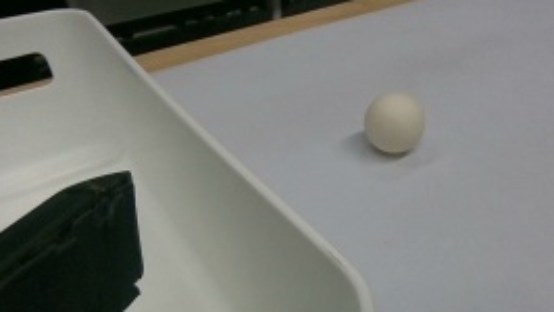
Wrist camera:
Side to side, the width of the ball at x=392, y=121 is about 0.039 m.
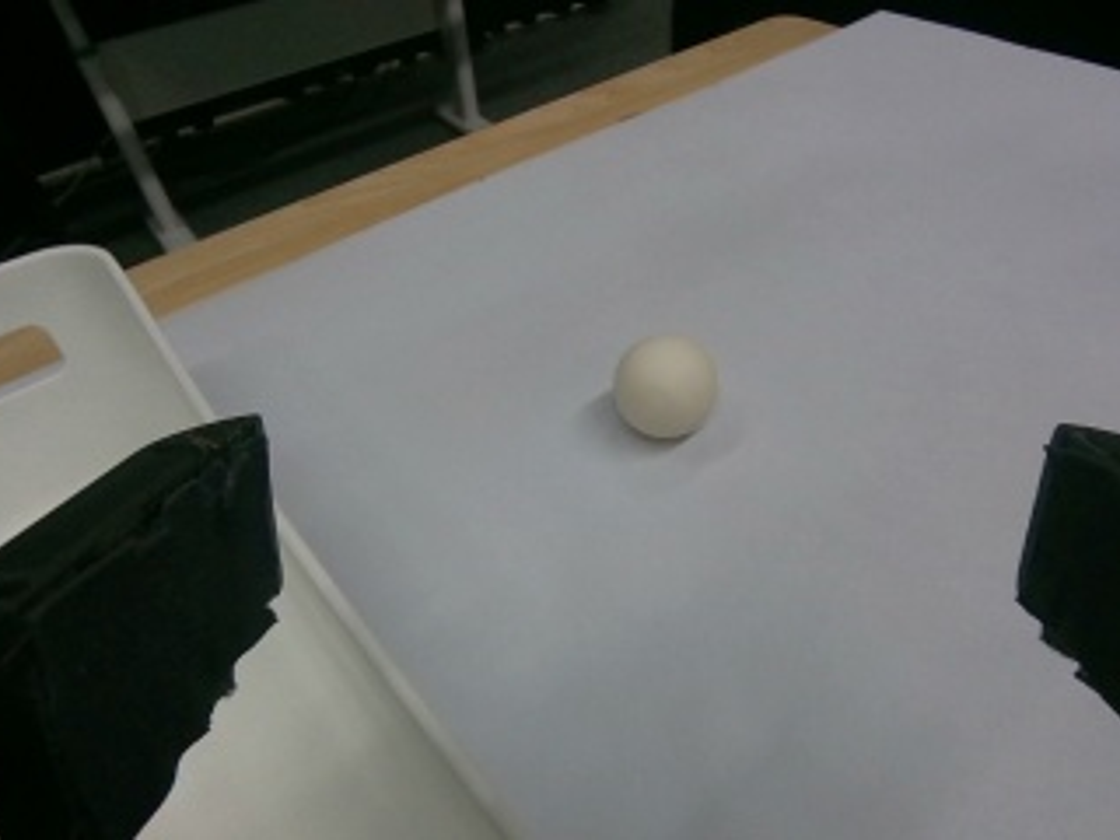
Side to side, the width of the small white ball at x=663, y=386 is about 0.040 m.
